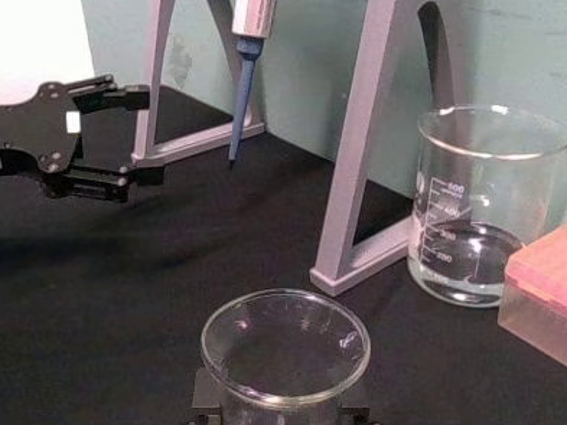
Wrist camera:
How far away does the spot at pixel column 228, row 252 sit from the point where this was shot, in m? Looks like 0.458 metres.
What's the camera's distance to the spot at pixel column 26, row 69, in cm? Roughly 101.4 centimetres from the viewpoint.
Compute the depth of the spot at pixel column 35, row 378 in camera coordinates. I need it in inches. It's 13.4 inches away.
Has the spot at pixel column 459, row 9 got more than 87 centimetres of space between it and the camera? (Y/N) N.
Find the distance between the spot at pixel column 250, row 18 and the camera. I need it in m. I'd say 0.410 metres.
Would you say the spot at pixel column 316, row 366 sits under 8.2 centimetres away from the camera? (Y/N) N.
